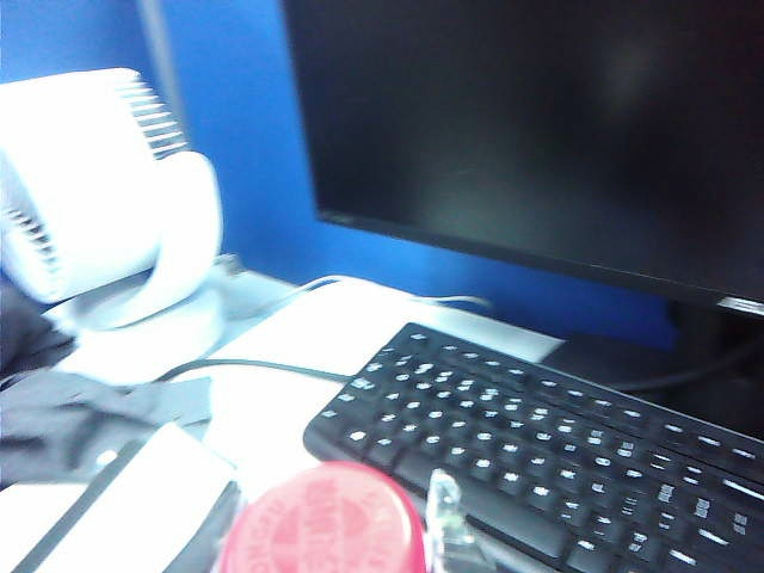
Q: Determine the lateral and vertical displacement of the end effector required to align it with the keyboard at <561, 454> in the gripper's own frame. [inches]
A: right: 4.5 in, down: 7.5 in
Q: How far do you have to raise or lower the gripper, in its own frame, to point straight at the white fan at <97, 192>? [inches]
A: down: 3.6 in
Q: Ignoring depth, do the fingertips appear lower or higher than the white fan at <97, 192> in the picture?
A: lower
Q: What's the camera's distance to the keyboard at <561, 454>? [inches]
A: 13.6 in
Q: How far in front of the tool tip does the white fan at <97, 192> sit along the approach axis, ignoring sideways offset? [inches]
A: 14.2 in
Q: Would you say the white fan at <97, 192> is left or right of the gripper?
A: left
